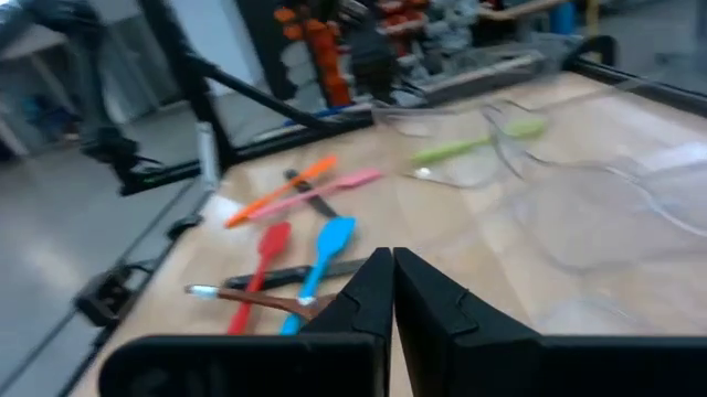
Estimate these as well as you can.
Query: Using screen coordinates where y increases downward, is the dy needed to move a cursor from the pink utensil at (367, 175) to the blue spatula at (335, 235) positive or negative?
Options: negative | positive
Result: positive
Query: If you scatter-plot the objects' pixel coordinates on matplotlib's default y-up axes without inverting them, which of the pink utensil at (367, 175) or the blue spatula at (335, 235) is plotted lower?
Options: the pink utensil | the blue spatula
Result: the pink utensil
